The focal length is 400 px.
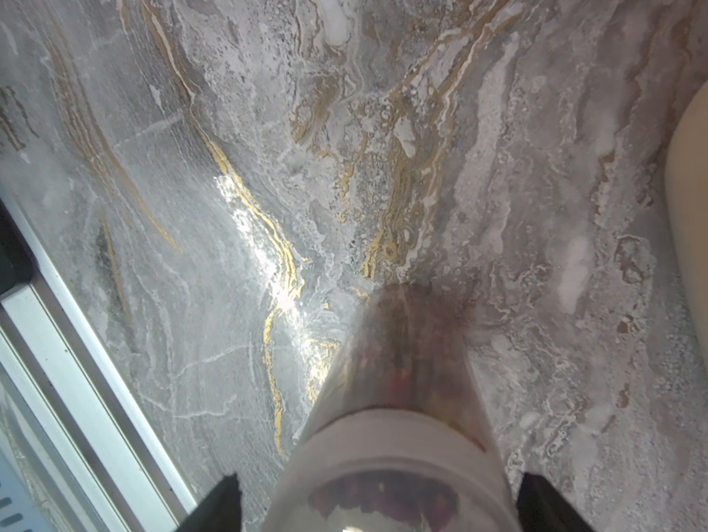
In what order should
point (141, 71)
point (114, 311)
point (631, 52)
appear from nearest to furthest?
point (631, 52) < point (141, 71) < point (114, 311)

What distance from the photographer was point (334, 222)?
18.6 cm

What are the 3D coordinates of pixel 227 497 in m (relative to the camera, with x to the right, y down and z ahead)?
(-0.028, 0.048, 0.089)

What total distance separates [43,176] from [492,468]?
0.231 m

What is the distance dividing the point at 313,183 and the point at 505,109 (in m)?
0.089

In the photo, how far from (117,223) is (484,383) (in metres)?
0.194

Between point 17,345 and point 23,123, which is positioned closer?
point 23,123

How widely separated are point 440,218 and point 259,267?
0.293ft

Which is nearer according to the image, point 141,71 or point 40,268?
point 141,71

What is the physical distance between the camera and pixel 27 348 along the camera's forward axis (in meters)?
0.222

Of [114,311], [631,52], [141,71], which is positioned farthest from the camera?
[114,311]

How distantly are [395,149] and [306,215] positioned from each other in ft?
0.162

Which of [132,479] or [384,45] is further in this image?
[132,479]

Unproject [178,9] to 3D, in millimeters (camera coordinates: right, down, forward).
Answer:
(-75, -103, 179)

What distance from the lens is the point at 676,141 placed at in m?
0.148

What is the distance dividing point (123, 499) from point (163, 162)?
18.0cm

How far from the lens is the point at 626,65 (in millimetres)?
157

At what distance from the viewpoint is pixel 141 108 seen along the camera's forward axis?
189 mm

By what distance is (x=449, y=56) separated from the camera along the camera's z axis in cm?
16.6

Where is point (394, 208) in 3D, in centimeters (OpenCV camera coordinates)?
(1.9, -2.4, 18.1)

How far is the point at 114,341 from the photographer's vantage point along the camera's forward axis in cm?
21.4

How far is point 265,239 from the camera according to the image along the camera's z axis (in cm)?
19.2

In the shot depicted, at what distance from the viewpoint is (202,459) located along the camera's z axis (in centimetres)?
22.0
